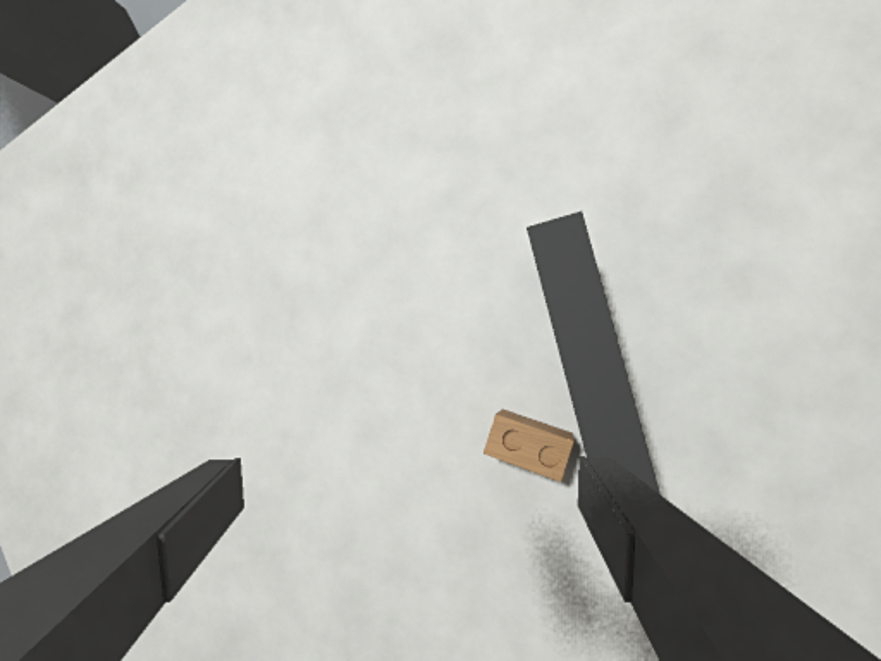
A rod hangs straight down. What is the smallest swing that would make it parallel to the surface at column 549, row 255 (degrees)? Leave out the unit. 90
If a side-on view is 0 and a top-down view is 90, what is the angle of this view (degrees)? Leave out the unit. 76
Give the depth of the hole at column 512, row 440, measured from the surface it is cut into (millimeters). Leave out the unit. 8
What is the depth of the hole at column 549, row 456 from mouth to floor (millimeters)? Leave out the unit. 7
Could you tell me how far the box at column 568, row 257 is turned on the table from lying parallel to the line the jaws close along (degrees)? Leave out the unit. 77
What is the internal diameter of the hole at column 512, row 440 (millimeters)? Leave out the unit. 18
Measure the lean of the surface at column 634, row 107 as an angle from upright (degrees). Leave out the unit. 90
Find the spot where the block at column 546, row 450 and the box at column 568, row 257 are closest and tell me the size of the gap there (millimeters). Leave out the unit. 6
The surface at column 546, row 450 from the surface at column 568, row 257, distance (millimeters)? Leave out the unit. 173
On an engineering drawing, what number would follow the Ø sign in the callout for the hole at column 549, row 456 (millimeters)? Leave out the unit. 18
